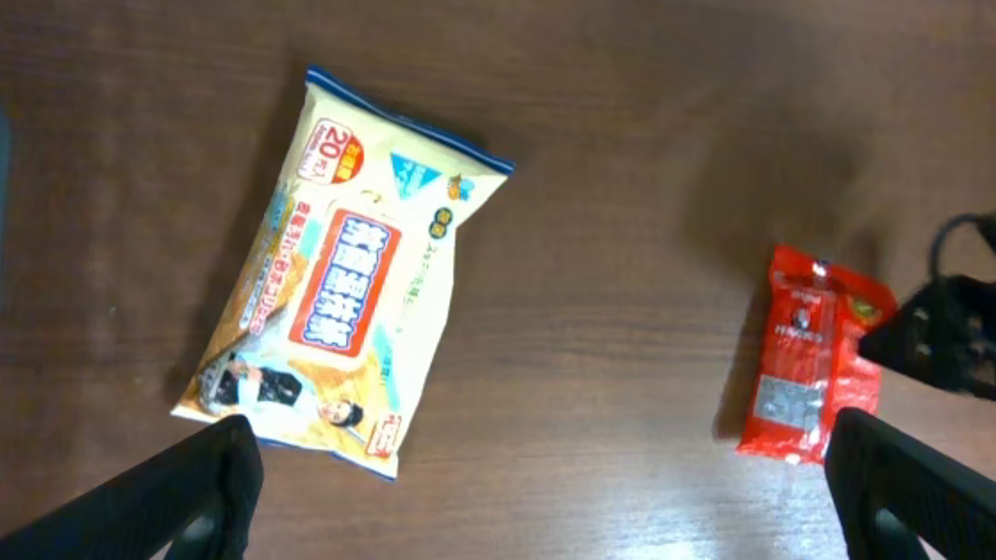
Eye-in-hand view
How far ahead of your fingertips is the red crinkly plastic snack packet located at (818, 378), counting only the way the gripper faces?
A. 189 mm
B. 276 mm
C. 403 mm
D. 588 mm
B
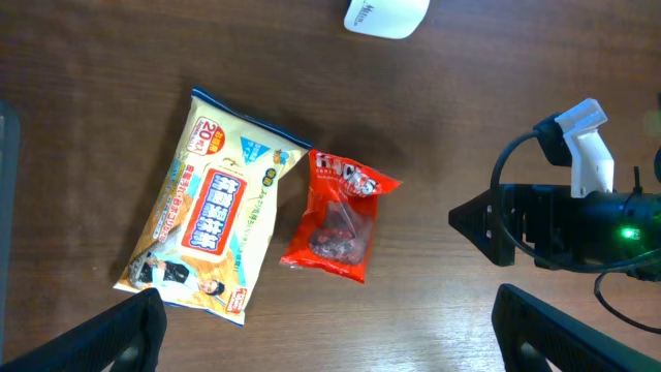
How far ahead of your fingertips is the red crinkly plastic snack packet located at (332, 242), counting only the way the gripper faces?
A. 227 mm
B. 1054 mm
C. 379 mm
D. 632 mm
A
